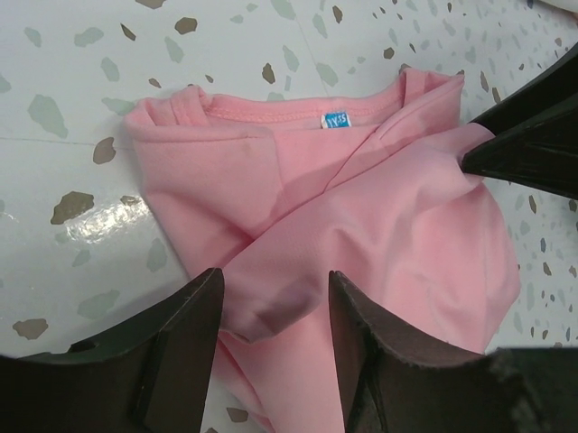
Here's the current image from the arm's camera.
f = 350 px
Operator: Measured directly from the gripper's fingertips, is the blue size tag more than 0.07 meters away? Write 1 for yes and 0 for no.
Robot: 1
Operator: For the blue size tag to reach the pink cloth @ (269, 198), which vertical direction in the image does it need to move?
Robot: down
